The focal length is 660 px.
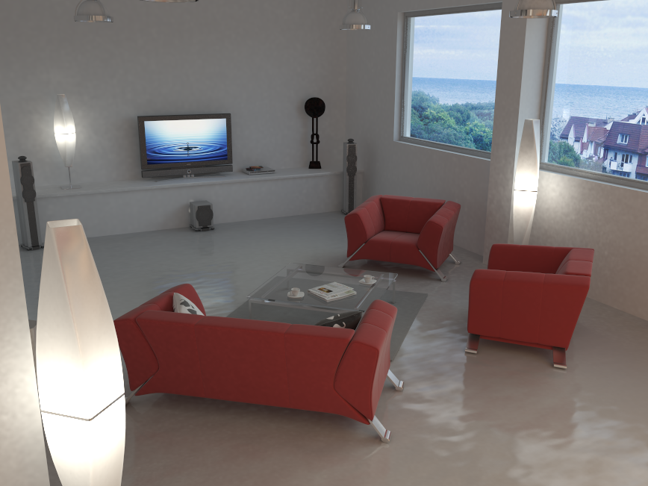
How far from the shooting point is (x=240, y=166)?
34.2 feet

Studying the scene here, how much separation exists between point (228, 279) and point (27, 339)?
184 inches

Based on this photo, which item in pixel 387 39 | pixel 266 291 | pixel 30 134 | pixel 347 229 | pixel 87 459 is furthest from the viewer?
pixel 387 39

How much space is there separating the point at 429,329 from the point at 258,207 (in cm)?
471

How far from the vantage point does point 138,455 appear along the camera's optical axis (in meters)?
4.09

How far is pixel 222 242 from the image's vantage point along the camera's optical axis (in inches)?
349

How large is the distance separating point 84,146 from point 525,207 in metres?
6.04

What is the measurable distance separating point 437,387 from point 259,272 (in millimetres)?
3206

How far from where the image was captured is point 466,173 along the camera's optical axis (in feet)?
27.5

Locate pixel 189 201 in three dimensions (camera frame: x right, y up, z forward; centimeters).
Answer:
(-192, 59, 955)

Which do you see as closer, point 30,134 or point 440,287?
point 440,287

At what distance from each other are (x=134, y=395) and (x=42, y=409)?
2107mm

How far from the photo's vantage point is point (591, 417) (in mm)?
4527

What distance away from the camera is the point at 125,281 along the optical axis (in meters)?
7.30

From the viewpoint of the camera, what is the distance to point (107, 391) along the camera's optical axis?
2.58 meters

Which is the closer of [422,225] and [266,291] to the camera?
[266,291]

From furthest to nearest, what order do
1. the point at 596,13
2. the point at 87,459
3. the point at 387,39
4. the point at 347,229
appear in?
the point at 387,39 > the point at 347,229 > the point at 596,13 > the point at 87,459

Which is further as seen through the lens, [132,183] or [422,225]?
[132,183]

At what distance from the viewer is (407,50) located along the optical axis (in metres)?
9.46

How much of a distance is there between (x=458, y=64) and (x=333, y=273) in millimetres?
3577

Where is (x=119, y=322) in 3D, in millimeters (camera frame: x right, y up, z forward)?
(-1333, -517, 4332)

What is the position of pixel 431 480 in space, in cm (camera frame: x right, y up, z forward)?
(63, -139, 385)

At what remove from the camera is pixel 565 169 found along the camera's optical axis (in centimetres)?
706
